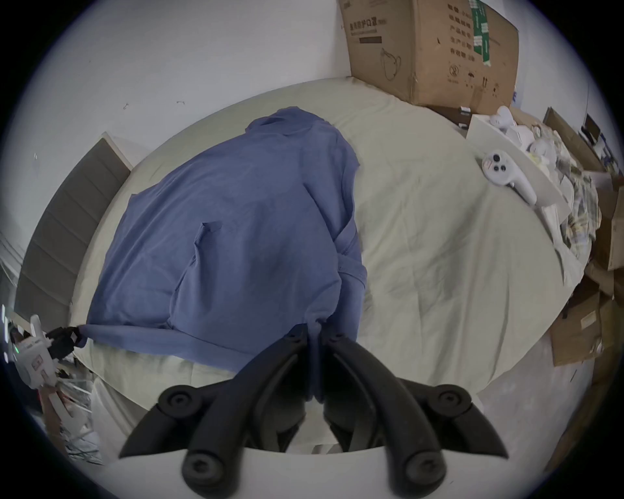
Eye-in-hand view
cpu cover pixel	Can't see any cpu cover.
